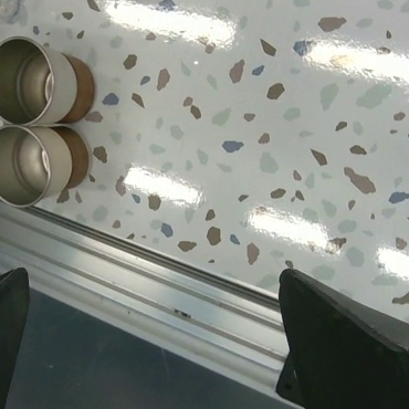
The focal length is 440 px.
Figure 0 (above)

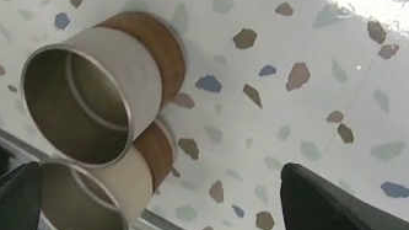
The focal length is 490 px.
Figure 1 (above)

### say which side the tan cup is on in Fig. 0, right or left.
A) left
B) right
A) left

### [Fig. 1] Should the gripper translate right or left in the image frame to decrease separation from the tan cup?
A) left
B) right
A) left

